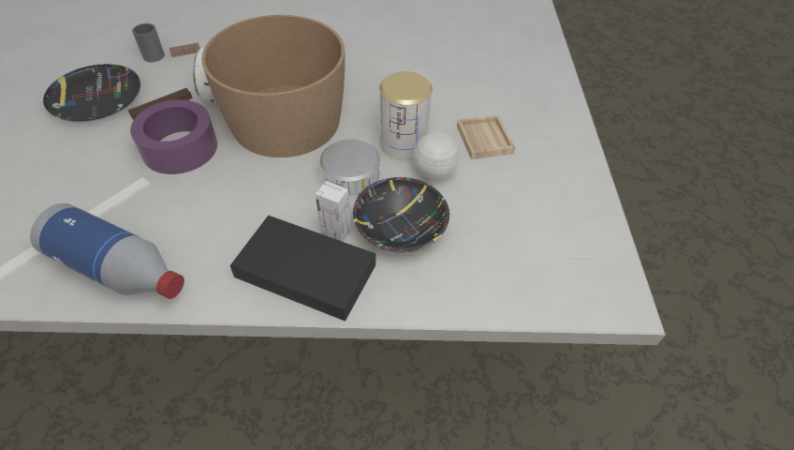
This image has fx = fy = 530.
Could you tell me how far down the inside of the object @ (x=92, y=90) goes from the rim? 1.0 cm
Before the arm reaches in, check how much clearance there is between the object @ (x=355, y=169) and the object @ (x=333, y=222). 5.2 cm
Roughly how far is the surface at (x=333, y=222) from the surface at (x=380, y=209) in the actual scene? 8.2 cm
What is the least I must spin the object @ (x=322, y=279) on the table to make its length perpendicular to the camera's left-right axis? 69°
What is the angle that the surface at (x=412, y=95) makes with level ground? 1°
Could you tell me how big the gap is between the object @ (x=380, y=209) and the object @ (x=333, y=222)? 0.4 cm
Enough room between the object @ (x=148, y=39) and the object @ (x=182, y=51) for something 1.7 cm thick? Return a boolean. False
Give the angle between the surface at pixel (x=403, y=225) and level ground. 0°
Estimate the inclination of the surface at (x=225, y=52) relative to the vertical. 4°
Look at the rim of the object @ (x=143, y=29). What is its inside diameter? 3.2 cm
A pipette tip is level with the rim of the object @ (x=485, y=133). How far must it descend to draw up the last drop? 0.8 cm
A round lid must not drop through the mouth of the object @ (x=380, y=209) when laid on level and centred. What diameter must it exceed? 11.7 cm
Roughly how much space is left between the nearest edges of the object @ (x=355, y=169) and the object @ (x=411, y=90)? 2.3 cm
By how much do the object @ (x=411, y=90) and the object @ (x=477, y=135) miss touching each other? 5.6 cm
